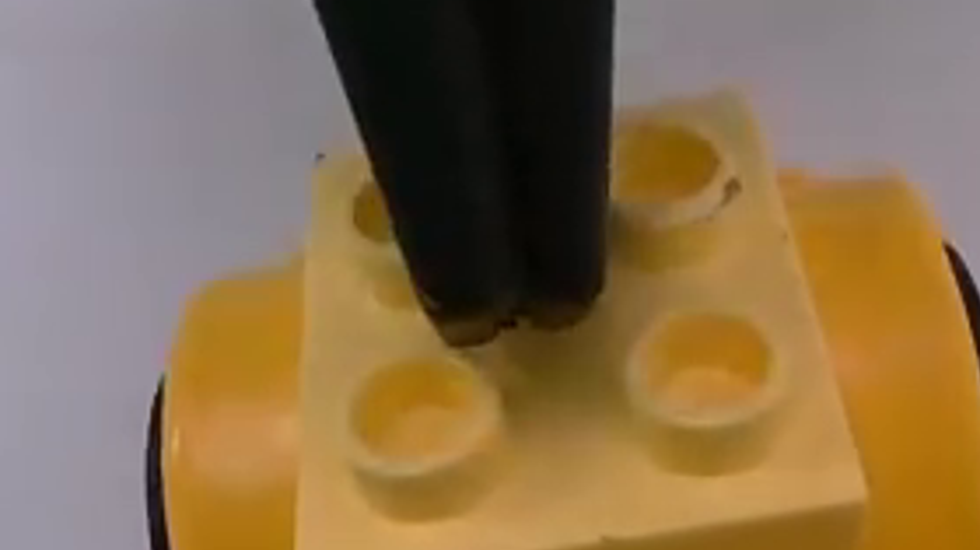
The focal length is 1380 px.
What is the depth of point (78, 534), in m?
0.126
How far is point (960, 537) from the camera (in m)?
0.093
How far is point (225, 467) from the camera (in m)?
0.090
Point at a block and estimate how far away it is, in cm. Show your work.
Position in the image: (603, 509)
Endpoints: (303, 458), (831, 372)
Size in pixels = sqrt((831 - 303)^2 + (458 - 372)^2) = 535 px
Real size ≈ 3.1 cm
Depth = focal length * real size / size in pixels = 1380 * 3.1 / 535 = 8.0 cm
